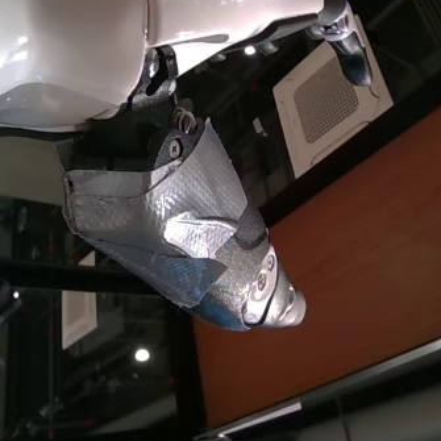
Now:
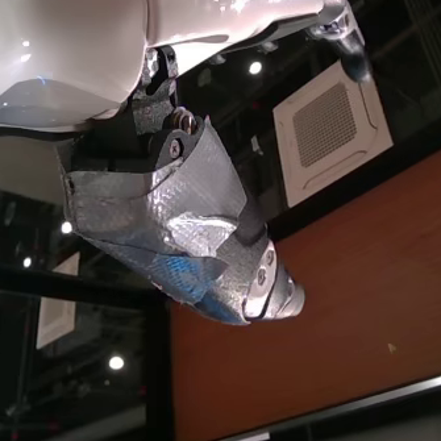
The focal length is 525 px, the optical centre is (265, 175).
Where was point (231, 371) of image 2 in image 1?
[254, 348]
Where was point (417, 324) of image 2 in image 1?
[436, 282]
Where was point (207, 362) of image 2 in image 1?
[230, 342]
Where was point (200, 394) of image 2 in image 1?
[227, 373]
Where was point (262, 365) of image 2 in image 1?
[285, 339]
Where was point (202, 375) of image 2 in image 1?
[226, 355]
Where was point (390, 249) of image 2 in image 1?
[401, 210]
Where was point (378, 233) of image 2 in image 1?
[388, 196]
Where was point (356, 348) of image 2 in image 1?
[376, 312]
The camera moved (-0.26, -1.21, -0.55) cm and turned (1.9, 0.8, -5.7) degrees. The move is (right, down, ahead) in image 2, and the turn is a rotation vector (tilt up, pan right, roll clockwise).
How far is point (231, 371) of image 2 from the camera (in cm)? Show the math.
Match in image 1: (254, 348)
Lens distortion: small
With the camera's turn undone = (254, 348) rotated by (-1.9, -0.8, 5.7) degrees = (228, 365)
Disparity in y = 365 - 371 = -6 px, too small to triangulate
Depth by eye ≈ 83.4 cm
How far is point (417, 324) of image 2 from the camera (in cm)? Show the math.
Match in image 1: (436, 282)
Lens distortion: small
With the camera's turn undone = (436, 282) rotated by (-1.9, -0.8, 5.7) degrees = (417, 316)
Disparity in y = 316 - 324 = -8 px, too small to triangulate
Depth by eye ≈ 63.6 cm
